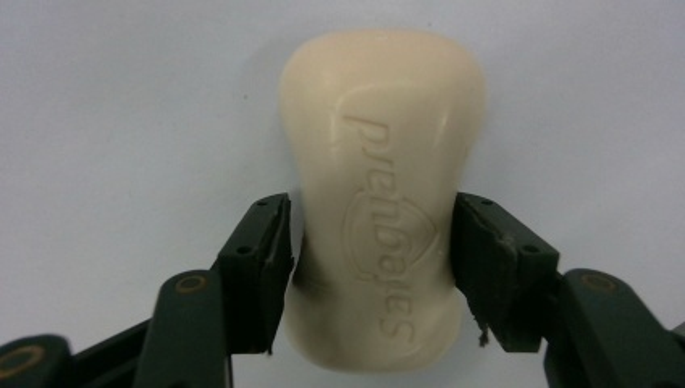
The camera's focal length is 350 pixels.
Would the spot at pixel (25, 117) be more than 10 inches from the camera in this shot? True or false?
False.
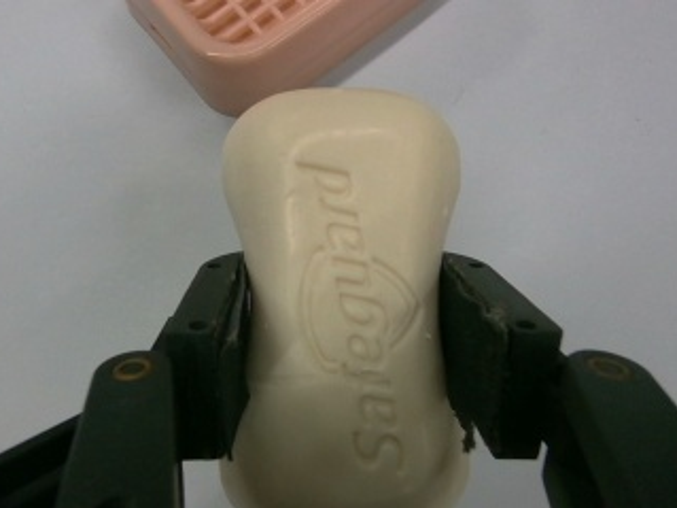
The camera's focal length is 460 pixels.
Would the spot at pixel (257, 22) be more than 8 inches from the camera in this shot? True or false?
False.
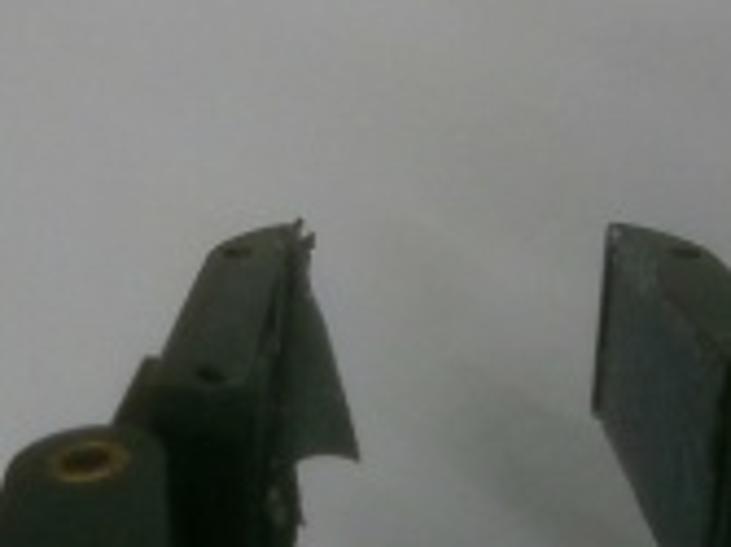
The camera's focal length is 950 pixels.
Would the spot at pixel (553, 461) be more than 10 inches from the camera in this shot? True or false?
False.
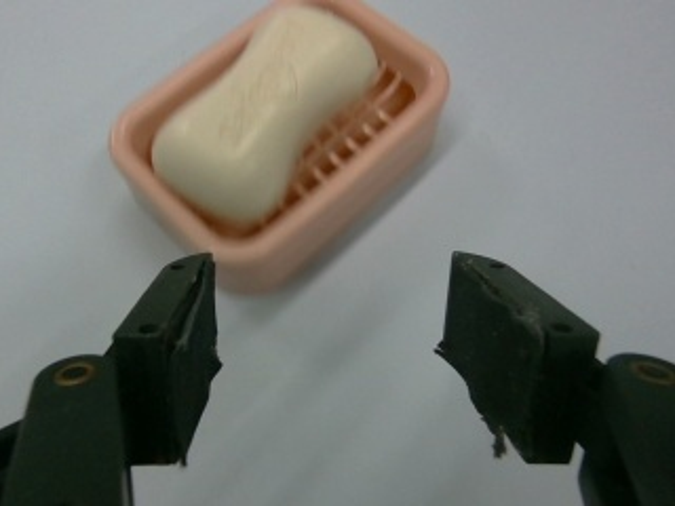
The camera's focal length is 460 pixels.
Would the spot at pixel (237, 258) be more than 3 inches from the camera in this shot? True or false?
True.
